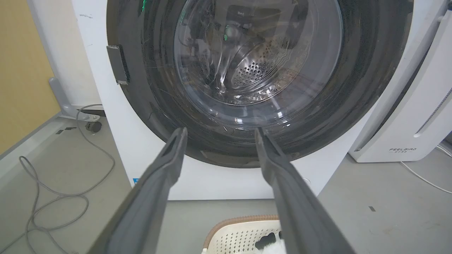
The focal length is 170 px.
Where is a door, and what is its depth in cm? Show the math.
Position in the image: (367, 70)
Edges: (120, 83), (387, 83)
Size in the image = 387 − 120 = 267 px
Physical size ≈ 47.5 cm
Depth = focal length × physical size / size in the image = 170 × 47.5 / 267 = 30.2 cm
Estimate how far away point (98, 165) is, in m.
0.688
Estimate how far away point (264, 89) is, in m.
0.407
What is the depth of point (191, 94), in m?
0.365
